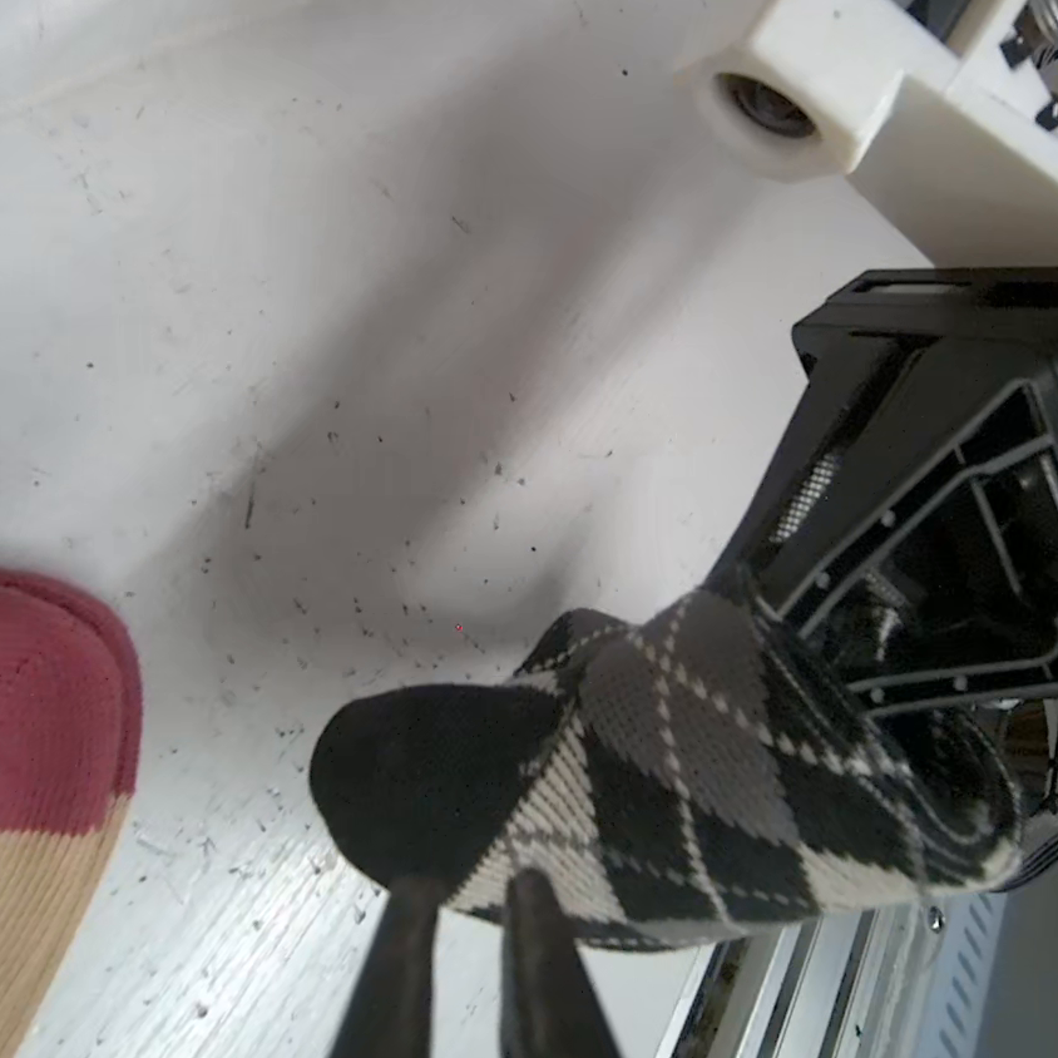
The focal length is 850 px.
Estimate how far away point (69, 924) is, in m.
0.176
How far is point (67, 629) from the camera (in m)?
0.169
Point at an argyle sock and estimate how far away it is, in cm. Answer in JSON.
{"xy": [677, 776], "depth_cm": 13.1}
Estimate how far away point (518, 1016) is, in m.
0.073
